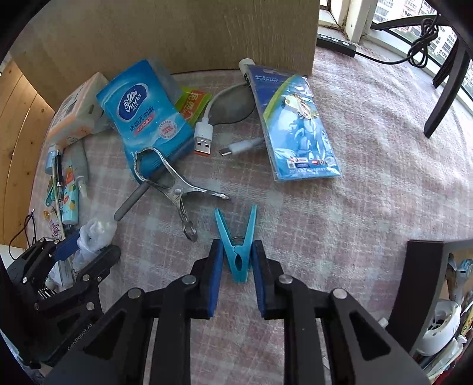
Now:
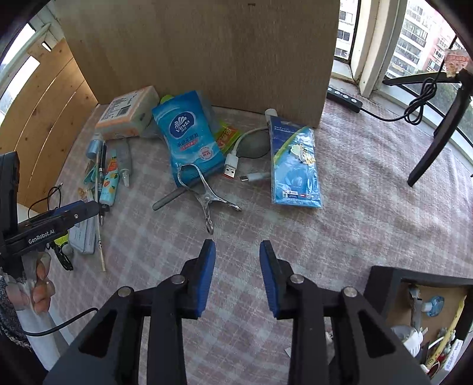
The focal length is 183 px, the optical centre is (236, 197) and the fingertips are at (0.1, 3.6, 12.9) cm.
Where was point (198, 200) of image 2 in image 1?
[167, 196]
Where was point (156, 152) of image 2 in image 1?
[112, 146]
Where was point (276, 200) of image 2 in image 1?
[280, 175]
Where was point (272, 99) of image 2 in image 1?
[246, 49]
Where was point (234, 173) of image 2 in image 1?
[210, 148]
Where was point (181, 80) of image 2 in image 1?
[132, 54]
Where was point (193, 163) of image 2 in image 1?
[152, 146]
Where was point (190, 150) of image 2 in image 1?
[146, 131]
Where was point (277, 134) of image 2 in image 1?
[262, 84]
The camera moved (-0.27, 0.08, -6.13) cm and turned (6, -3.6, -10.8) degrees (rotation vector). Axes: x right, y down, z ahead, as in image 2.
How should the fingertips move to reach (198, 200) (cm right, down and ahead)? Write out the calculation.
In image 1: (167, 196)
Lens distortion: too large to triangulate
Depth by eye ≈ 19.6 cm
Right of the camera = (x − centre x) × depth ÷ focal length = (198 − 236) × 19.6 ÷ 183 = -4.1 cm
Down from the camera = (y − centre y) × depth ÷ focal length = (200 − 197) × 19.6 ÷ 183 = 0.3 cm
From the fingertips = (right, down, depth) − fingertips = (-4.1, 0.3, 19.6) − (0.1, 3.6, 12.9) = (-4.2, -3.3, 6.7) cm
Would the fingertips close on that exact spot? no
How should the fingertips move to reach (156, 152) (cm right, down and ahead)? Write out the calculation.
In image 1: (112, 146)
Lens distortion: too large to triangulate
Depth by eye ≈ 24.5 cm
Right of the camera ≈ -11.9 cm
Down from the camera ≈ -6.6 cm
From the fingertips = (right, down, depth) − fingertips = (-11.9, -6.6, 24.5) − (0.1, 3.6, 12.9) = (-12.0, -10.2, 11.6) cm
Would the fingertips close on that exact spot? no
